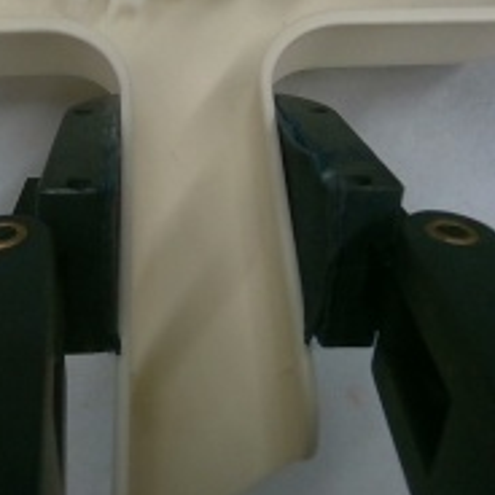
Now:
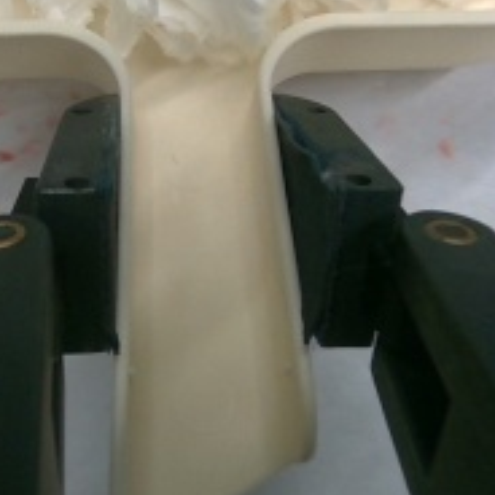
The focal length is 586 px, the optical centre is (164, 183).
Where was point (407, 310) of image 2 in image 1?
on the gripper
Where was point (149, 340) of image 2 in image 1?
moved
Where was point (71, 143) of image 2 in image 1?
on the gripper
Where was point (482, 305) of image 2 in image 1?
on the gripper
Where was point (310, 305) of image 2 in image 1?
on the gripper
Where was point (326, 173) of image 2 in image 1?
on the gripper
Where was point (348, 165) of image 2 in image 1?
on the gripper
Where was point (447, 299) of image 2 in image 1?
on the gripper
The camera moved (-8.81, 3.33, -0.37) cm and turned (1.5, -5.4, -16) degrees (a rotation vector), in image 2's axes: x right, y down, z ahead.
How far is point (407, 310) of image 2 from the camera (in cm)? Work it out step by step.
Same point in image 1: it moves with the camera, so can't triangulate
Depth by eye ≈ 6.9 cm
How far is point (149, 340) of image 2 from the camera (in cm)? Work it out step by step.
Same point in image 1: it moved, so can't triangulate
Depth by eye ≈ 9.0 cm
